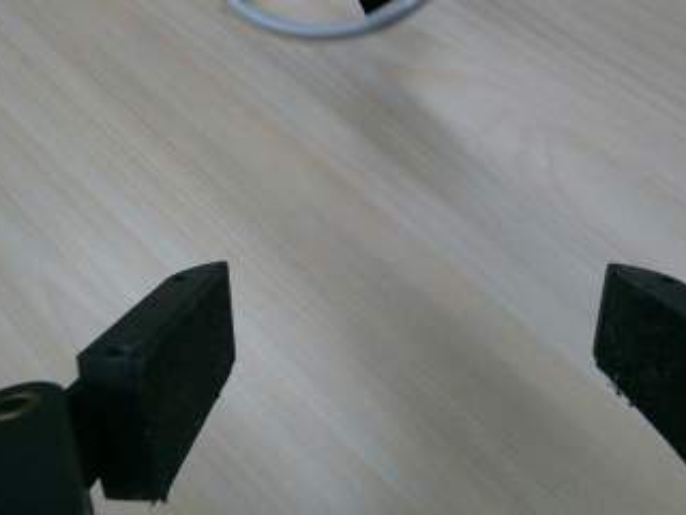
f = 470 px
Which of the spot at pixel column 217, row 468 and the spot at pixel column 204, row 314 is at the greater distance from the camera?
spot at pixel column 217, row 468
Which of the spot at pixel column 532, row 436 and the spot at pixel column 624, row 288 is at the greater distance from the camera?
spot at pixel column 532, row 436
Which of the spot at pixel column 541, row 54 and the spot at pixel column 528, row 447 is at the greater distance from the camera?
spot at pixel column 541, row 54
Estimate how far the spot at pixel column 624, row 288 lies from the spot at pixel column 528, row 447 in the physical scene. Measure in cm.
10.9
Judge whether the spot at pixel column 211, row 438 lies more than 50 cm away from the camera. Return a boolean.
false
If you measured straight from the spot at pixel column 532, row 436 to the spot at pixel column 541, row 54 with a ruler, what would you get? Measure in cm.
16.7
